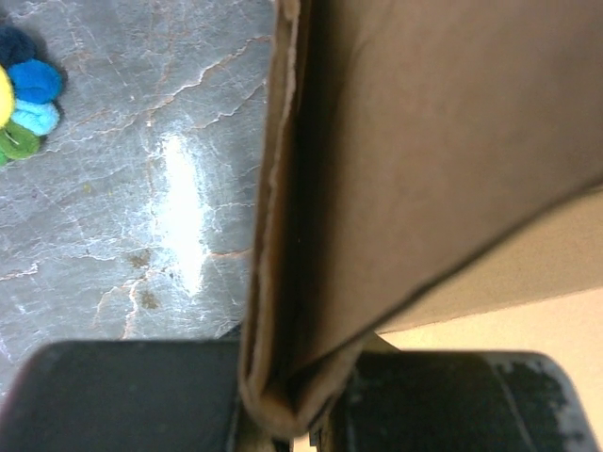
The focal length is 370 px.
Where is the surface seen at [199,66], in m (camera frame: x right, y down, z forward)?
(-0.055, -0.082, 0.187)

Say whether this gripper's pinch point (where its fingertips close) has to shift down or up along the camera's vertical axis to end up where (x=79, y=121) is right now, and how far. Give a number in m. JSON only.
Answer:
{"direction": "up", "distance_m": 0.072}

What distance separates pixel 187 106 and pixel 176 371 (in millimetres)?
183

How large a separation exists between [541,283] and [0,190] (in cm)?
30.6

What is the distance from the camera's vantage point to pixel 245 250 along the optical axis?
0.711 feet

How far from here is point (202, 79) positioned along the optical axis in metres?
0.19

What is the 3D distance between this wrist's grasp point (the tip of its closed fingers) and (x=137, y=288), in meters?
0.12

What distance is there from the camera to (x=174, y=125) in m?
0.19

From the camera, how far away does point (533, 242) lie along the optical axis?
225mm

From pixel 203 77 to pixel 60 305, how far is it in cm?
15.0

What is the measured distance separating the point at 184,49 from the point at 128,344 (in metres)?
0.18

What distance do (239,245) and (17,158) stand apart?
11.6 cm

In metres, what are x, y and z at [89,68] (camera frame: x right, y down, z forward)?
(-0.106, -0.078, 0.179)

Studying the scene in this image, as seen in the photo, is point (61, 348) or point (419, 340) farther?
point (419, 340)

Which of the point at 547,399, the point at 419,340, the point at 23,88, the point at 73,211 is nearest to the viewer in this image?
the point at 547,399

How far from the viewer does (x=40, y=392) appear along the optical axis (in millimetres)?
31

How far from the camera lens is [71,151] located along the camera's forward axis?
0.19m

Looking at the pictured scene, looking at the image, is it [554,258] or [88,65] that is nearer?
[88,65]

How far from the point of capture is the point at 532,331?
0.732 ft

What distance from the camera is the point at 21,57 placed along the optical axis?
6.41 inches

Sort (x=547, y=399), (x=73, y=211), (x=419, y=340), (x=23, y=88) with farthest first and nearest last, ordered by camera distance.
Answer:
(x=419, y=340), (x=73, y=211), (x=23, y=88), (x=547, y=399)

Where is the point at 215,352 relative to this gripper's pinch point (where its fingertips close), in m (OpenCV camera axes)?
(-0.007, -0.007, -0.116)

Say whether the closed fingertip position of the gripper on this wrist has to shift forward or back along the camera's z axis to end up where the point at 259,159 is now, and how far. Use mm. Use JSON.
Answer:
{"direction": "forward", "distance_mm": 55}

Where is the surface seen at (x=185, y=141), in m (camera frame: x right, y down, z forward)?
(-0.064, -0.046, 0.195)

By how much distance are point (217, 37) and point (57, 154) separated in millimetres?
101

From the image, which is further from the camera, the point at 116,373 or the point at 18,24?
the point at 18,24

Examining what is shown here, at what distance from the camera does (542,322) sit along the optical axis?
0.22 m
